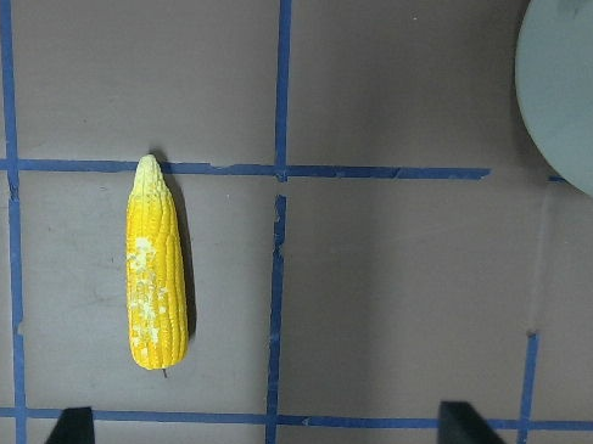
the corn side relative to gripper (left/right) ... left
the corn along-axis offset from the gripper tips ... 0.311 meters
